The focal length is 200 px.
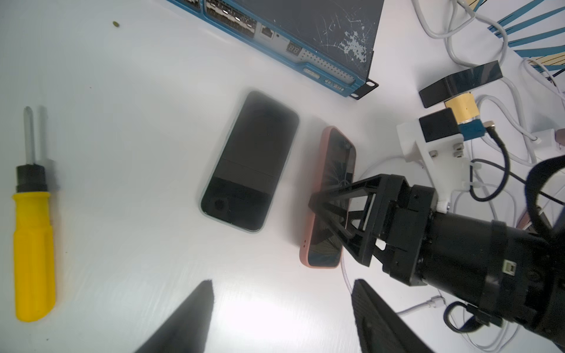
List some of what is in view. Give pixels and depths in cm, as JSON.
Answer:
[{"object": "white table", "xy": [122, 137], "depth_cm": 19.4}]

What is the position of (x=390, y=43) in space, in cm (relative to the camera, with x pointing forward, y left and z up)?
(34.0, -18.8, 21.2)

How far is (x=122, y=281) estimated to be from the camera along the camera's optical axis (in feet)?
0.589

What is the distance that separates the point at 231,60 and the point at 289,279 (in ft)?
0.838

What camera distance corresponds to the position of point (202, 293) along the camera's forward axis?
83 millimetres

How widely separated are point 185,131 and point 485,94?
0.577 meters

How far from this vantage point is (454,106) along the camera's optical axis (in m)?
0.335

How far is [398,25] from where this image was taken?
1.157 ft

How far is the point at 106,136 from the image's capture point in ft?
0.624

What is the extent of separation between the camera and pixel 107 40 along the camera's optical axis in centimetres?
20.2

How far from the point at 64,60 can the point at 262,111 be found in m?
0.193

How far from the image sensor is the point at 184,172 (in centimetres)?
20.8

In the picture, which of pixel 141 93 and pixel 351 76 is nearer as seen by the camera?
pixel 141 93

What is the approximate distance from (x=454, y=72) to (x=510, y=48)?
0.259 meters

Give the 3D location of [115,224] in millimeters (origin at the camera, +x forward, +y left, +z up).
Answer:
(183, 154, -43)

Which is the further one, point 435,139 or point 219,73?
point 219,73

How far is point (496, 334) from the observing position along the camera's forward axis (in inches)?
12.84

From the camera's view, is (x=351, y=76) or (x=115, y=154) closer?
(x=115, y=154)
